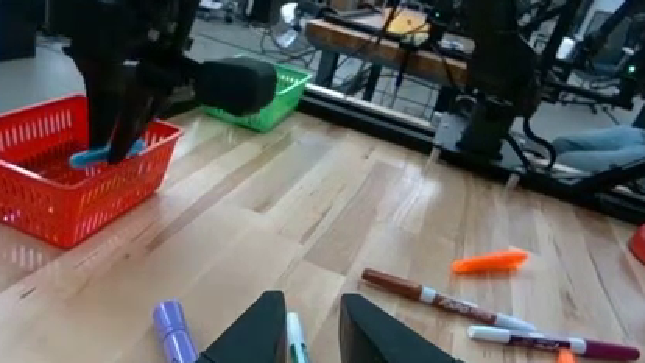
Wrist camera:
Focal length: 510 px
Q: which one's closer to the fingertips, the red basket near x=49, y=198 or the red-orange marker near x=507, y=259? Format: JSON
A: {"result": "red basket"}
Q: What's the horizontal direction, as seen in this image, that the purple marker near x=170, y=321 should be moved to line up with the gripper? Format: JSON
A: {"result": "right"}
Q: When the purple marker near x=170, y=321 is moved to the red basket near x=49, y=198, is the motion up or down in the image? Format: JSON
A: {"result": "up"}
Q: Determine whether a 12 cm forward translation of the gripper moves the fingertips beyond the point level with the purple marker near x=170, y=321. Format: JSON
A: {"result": false}
